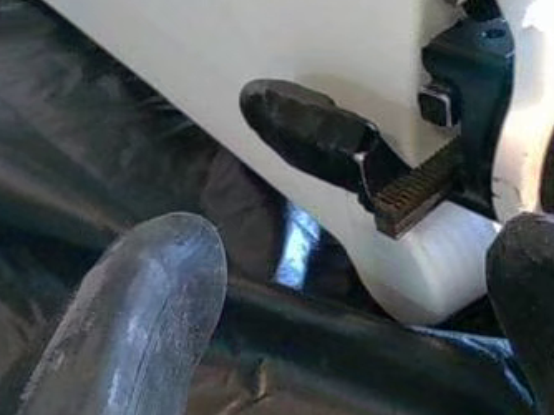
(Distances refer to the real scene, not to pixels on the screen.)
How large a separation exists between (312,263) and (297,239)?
14mm

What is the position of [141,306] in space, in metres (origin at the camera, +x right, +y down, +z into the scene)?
(-0.015, 0.011, 0.074)

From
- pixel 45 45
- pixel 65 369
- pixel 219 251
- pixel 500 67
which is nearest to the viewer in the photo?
pixel 65 369

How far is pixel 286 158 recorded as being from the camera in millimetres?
255

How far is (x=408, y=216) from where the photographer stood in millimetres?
215

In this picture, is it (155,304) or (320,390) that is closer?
(155,304)

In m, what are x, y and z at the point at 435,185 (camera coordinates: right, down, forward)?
(0.051, -0.007, 0.214)

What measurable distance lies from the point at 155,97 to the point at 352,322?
8.77 inches

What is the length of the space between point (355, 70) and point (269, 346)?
12.5 centimetres

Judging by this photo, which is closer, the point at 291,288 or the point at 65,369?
the point at 65,369

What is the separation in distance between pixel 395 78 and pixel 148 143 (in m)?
0.217

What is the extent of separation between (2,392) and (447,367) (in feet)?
0.747

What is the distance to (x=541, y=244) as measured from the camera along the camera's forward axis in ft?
0.287

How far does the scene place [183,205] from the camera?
1.173ft

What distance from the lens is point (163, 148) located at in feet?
1.305

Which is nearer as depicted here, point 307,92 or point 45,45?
point 307,92

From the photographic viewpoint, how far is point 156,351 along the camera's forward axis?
0.073 meters

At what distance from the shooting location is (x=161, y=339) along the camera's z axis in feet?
0.245

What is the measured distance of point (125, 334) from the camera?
0.069 m

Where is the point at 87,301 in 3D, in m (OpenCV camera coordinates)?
(-0.021, 0.010, 0.074)

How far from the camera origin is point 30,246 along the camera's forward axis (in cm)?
35.0

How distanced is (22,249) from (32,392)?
0.305 metres

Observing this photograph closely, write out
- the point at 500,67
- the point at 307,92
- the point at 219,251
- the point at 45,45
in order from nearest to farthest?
the point at 219,251, the point at 500,67, the point at 307,92, the point at 45,45
